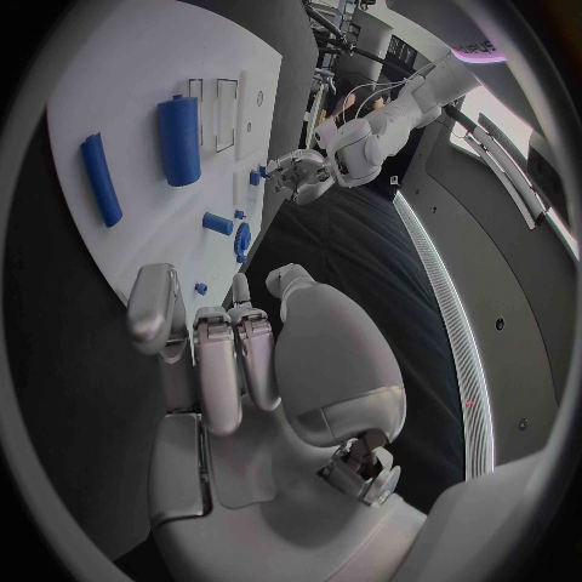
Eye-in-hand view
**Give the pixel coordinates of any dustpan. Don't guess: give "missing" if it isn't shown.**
missing

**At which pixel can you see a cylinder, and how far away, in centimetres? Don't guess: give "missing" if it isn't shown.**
[180, 138], 9.0cm

